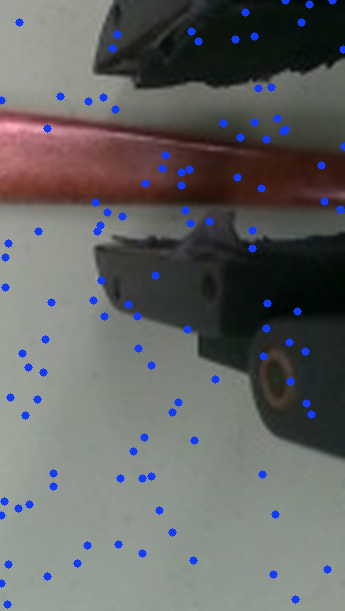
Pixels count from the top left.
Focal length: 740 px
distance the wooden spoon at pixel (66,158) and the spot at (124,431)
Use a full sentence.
The direct distance between the wooden spoon at pixel (66,158) and the spot at (124,431) works out to 5 cm.

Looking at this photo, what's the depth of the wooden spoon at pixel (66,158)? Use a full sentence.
From where the picture was taken, the wooden spoon at pixel (66,158) is about 12 cm away.

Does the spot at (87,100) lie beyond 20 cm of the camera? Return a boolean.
false

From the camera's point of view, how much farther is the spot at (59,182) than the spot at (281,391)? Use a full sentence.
The spot at (59,182) is more remote from the camera than the spot at (281,391) by 5 cm.

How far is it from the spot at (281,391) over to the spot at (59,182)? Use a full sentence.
The spot at (281,391) and the spot at (59,182) are 6 cm apart.

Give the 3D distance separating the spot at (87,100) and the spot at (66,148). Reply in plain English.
Straight-line distance, the spot at (87,100) to the spot at (66,148): 1 cm.

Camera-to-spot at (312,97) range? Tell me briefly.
The camera depth at the spot at (312,97) is 12 cm.

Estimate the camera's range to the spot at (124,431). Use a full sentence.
Measured from the camera, the spot at (124,431) is 13 cm away.

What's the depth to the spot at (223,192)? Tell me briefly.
The spot at (223,192) sits 12 cm from the camera.

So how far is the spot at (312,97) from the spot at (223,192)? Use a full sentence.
The spot at (312,97) and the spot at (223,192) are 2 cm apart.

